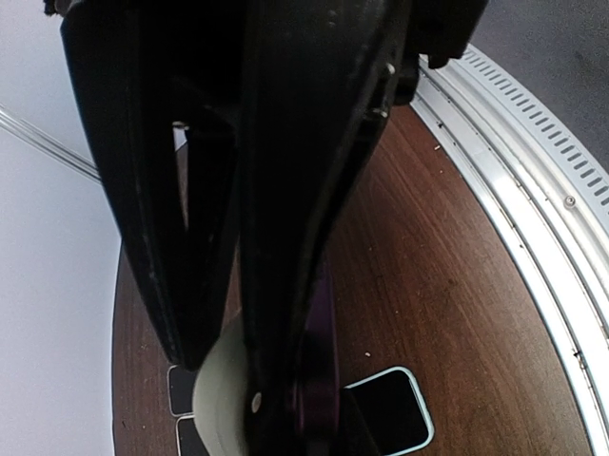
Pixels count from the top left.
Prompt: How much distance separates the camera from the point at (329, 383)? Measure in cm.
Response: 6.3 centimetres.

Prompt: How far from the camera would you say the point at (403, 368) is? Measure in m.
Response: 0.253 metres.

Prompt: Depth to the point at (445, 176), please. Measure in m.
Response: 0.307 metres.

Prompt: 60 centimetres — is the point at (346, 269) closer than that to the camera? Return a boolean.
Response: True

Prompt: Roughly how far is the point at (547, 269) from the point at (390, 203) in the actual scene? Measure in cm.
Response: 17.3 centimetres.

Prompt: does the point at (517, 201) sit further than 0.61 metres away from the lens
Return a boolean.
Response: False

